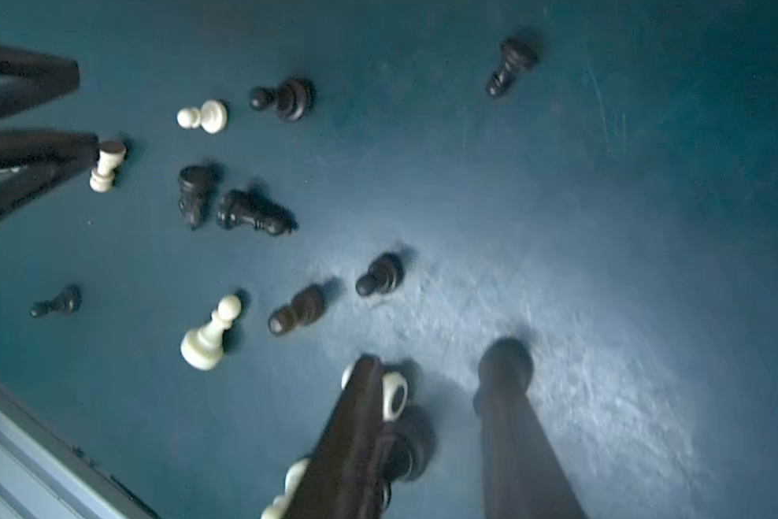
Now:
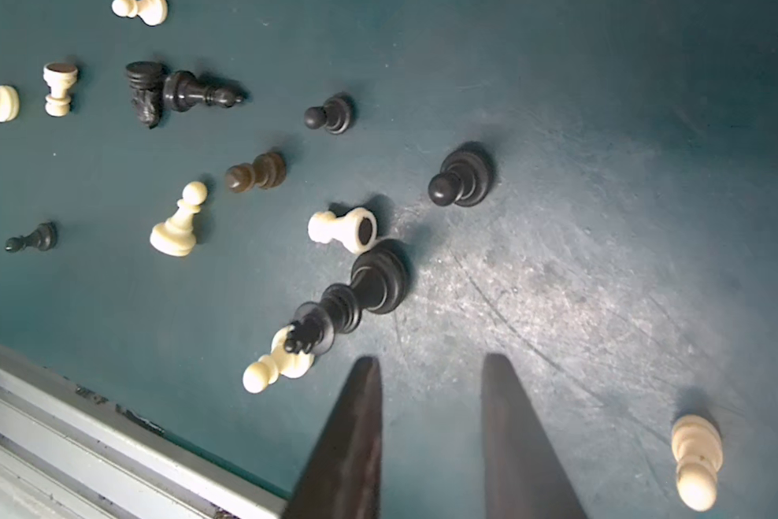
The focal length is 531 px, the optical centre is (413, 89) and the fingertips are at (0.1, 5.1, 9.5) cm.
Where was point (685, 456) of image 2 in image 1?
out of view
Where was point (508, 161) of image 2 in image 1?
[544, 365]
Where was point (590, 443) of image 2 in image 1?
out of view
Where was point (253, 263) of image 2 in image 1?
[276, 388]
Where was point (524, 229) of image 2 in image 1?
[553, 435]
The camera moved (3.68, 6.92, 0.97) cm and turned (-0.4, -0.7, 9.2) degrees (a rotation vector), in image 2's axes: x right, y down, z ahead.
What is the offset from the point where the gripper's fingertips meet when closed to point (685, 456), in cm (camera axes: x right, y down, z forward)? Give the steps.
Match in image 1: out of view, so can't triangulate
Estimated depth ≈ 17.2 cm
Right of the camera ≈ 8.8 cm
Down from the camera ≈ 11.1 cm
From the fingertips = (right, down, depth) − fingertips = (8.8, 11.1, 17.2) − (0.1, 5.1, 9.5) = (8.7, 6.0, 7.7) cm
Between the fingers? no
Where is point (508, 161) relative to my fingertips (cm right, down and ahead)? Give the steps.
Match in image 1: (544, 365)
Lens distortion: small, but non-square pixels can throw off triangulation
Estimated depth ≈ 21.1 cm
Right of the camera ≈ 3.8 cm
Down from the camera ≈ 2.7 cm
From the fingertips = (right, down, depth) − fingertips = (3.8, 2.7, 21.1) − (0.1, 5.1, 9.5) = (3.7, -2.4, 11.6) cm
Between the fingers? no
